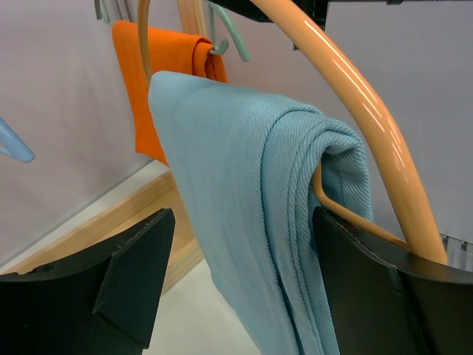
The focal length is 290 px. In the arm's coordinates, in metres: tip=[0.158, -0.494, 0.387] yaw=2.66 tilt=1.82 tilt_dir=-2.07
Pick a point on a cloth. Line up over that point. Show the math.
Cloth: at (244, 148)
Going straight down, the gripper lands at: (242, 215)
Error right in the image ≈ 0.004 m
Error up in the image ≈ 0.005 m
Image right, in the arm's axes = (cos(yaw), sin(yaw)) = (cos(2.66), sin(2.66)) = (-0.886, 0.463)
Image up, in the arm's axes = (-sin(yaw), cos(yaw)) = (-0.463, -0.886)
Move = error right · image right + error up · image up = 0.004 · (-0.886, 0.463) + 0.005 · (-0.463, -0.886) = (-0.006, -0.003) m
Goal = tip + move = (0.158, -0.494) + (-0.006, -0.003) = (0.152, -0.497) m
Distance to move = √((-0.006)² + (-0.003)²) = 0.007 m
Lined up before moving (within 0.02 m)? 0.007 < 0.02, so yes
